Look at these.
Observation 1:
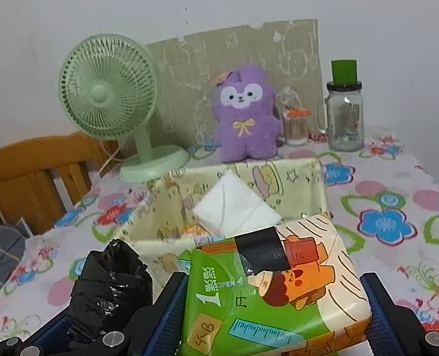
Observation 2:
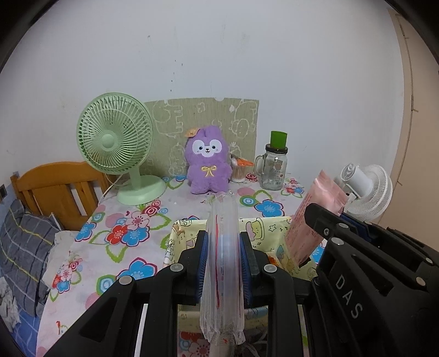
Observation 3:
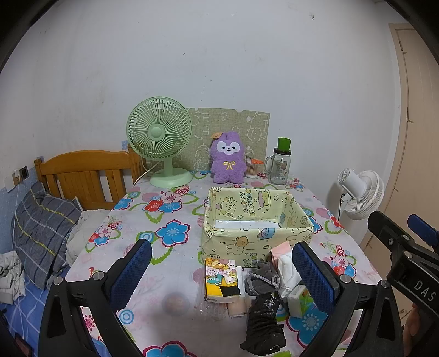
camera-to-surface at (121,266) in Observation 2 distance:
27.2 cm
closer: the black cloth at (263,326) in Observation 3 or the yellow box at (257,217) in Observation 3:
the black cloth
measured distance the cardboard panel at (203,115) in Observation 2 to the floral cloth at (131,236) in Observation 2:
43.3 cm
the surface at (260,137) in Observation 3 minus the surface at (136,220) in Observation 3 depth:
30.8 cm
